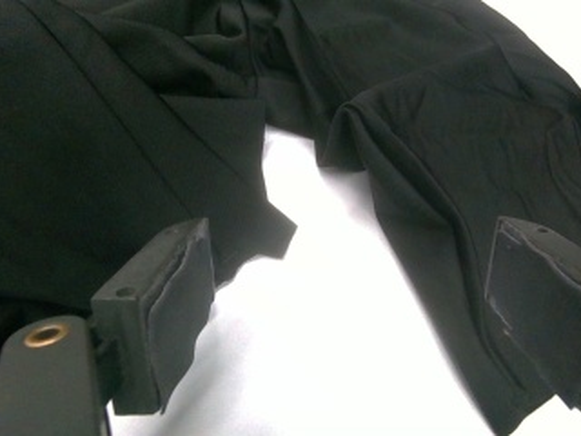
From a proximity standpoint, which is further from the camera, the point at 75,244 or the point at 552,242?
the point at 75,244

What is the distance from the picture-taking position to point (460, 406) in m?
0.12

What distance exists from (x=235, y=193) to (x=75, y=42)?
7.0 cm

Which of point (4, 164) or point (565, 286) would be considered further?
point (4, 164)

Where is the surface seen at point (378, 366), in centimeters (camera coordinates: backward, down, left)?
(-12.4, 4.7, -2.8)

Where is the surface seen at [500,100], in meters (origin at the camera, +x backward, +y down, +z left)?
(-0.208, -0.064, -0.115)

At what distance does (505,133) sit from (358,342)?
0.14 m

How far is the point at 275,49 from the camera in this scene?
187 millimetres

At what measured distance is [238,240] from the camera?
137 millimetres

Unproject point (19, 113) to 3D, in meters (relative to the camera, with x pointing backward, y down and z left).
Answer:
(-0.112, -0.029, 0.075)

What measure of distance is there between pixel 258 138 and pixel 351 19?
0.332ft

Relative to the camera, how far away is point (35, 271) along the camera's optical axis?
0.348 ft

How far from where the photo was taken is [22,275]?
0.342 ft

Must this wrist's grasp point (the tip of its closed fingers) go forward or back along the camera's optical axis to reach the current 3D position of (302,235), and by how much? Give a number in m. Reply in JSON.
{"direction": "forward", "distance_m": 0.033}

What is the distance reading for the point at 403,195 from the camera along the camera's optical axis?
15.2 cm

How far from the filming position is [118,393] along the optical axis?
7.2 centimetres

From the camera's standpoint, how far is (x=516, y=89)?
216 millimetres

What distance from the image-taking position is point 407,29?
0.708ft

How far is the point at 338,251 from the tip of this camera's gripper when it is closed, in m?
0.03

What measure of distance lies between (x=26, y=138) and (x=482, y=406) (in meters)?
0.16

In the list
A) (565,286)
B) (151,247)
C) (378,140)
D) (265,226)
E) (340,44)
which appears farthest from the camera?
(340,44)

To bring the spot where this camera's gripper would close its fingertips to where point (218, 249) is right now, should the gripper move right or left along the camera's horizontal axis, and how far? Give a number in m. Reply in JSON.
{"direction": "left", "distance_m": 0.040}

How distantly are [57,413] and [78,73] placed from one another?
10.8 cm

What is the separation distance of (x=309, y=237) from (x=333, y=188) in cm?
2.6

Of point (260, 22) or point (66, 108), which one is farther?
point (260, 22)

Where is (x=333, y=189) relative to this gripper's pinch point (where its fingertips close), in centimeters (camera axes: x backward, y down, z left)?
(-4.6, -1.8, -0.1)

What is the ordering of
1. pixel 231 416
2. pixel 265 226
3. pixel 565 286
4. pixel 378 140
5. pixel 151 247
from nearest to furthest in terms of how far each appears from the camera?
pixel 565 286 < pixel 151 247 < pixel 231 416 < pixel 265 226 < pixel 378 140
